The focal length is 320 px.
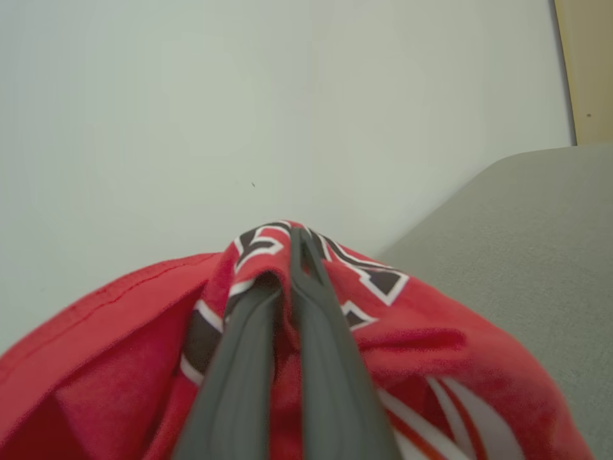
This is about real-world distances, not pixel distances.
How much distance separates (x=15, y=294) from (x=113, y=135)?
0.239m

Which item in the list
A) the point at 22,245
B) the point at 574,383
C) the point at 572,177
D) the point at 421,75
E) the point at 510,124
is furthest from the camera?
the point at 510,124

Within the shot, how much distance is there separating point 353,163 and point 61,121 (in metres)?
0.458

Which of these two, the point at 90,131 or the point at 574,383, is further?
the point at 90,131

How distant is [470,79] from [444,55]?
0.105 metres

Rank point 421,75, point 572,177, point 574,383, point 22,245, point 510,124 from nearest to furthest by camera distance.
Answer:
point 574,383 < point 22,245 < point 572,177 < point 421,75 < point 510,124

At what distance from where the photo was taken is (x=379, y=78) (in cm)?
58.7

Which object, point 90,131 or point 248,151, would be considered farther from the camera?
point 248,151

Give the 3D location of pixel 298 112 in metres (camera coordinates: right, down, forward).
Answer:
(-0.012, -0.192, 0.513)

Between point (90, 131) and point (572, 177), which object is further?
point (572, 177)

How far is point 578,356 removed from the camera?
0.267m

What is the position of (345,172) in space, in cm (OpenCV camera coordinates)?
(7.1, -10.7, 59.3)

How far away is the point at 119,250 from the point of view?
1.355 feet

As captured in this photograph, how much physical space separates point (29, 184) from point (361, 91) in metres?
0.525

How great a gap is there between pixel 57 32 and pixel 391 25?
52.5cm

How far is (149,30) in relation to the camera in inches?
14.71

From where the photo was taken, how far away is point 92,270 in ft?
1.310

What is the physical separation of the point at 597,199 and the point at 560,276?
15.7cm

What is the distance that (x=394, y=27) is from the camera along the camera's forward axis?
22.89 inches

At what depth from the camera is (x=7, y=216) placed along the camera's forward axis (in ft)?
1.098

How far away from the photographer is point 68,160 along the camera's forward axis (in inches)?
14.08

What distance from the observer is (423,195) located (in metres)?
0.718

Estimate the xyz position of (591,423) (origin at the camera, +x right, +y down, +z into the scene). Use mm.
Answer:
(195, 133, 226)
